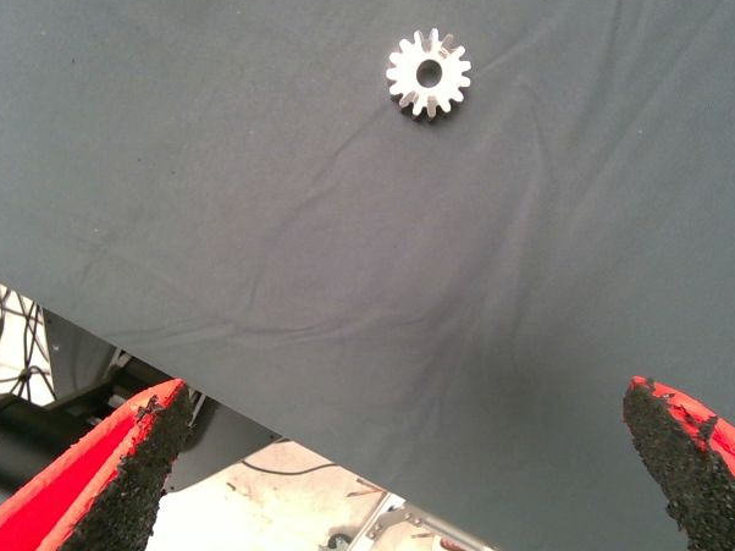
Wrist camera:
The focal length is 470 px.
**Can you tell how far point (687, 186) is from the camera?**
Depth: 32.2 cm.

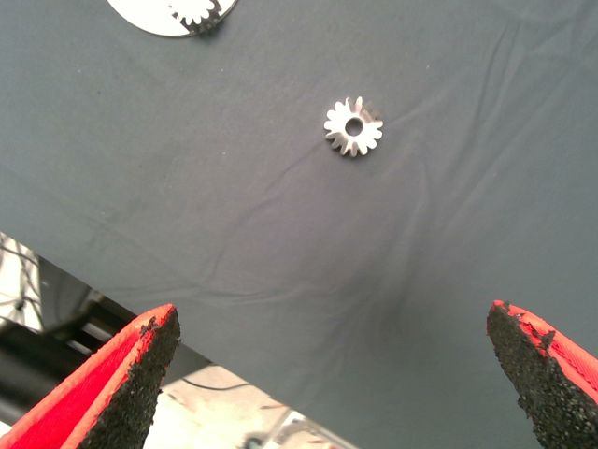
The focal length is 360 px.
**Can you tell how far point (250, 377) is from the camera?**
Depth: 39.7 cm.

